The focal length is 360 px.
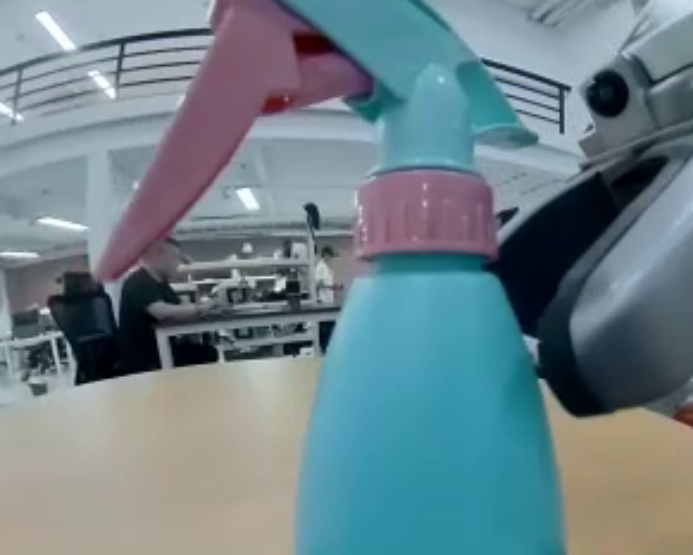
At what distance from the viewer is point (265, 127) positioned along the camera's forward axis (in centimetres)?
384.5

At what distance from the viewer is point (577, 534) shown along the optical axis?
0.397ft

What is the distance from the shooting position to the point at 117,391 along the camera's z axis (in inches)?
19.69

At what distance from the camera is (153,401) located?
43.6 cm

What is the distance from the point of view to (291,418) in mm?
341

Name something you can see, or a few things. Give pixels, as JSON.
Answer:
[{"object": "pink collar", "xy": [427, 213]}]

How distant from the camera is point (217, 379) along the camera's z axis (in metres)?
0.520

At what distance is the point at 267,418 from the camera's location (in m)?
0.347
